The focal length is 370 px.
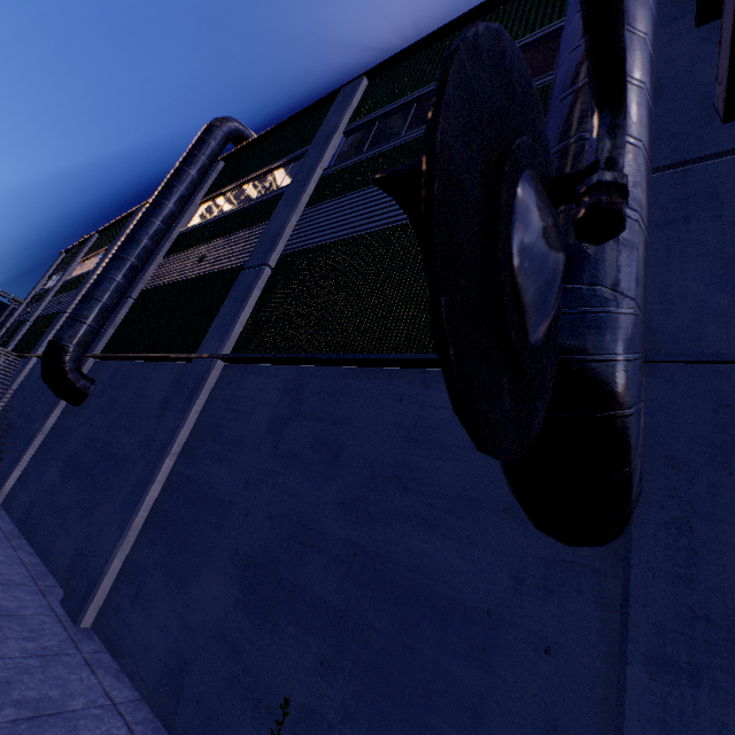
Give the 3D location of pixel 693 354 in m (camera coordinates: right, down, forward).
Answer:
(2.74, -0.11, 3.10)

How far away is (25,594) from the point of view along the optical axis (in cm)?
632

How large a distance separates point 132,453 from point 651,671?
8.99 m

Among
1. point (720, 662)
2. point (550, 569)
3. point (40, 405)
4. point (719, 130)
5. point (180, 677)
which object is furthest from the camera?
point (40, 405)

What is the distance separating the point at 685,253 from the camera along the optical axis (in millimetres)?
3582

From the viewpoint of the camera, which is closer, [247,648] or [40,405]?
[247,648]

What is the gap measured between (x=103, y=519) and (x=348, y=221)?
7.89m

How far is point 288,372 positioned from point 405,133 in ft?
20.3

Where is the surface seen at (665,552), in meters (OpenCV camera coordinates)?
(2.14, 1.33, 2.64)

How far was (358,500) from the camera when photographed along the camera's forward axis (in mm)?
4449

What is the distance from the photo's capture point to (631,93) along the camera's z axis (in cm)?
336

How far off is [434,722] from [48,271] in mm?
39458

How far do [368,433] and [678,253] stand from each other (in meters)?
3.85

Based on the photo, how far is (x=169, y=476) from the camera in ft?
22.5

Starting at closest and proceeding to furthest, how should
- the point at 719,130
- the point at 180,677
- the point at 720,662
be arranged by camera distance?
the point at 720,662 < the point at 719,130 < the point at 180,677

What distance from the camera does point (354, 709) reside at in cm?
341

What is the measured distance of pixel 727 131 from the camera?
3959 millimetres

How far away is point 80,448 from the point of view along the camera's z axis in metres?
9.67

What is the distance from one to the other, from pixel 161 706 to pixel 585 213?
6.60 m

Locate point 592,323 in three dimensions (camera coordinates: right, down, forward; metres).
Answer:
(1.50, -0.29, 2.45)

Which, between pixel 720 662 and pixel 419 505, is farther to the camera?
pixel 419 505

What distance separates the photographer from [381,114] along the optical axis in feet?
31.7

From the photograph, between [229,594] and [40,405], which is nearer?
[229,594]
